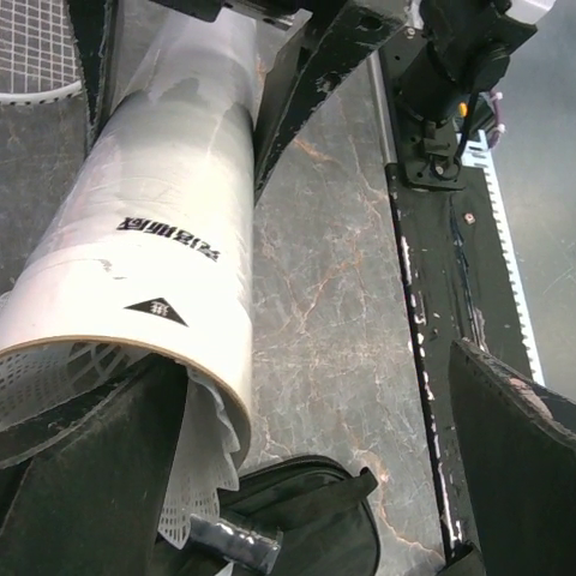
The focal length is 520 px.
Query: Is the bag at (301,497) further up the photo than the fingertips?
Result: No.
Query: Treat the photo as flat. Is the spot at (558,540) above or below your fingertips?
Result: The spot at (558,540) appears below the fingertips in the photo.
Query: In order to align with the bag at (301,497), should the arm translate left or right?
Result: It's left for the bag.
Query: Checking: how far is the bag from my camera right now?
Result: About 34.2 centimeters from the camera.
